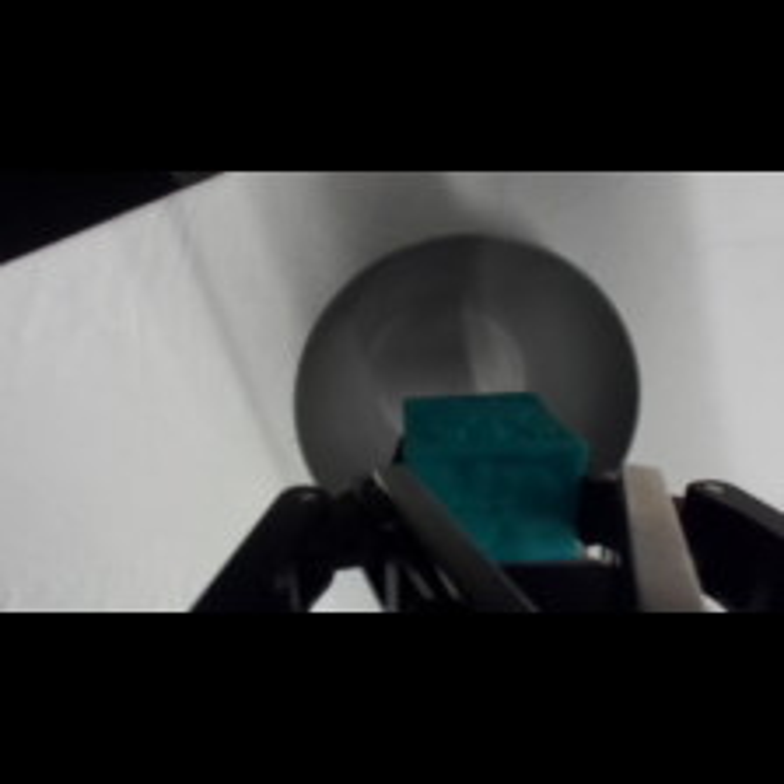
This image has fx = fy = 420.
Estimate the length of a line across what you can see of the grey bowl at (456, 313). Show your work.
Real size ≈ 16.1 cm
Edges: (300, 372), (631, 347)
Size in the image = √((631 − 300)² + (372 − 347)²) = 332 px
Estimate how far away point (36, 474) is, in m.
0.29
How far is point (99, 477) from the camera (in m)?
0.29
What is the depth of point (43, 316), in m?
0.27
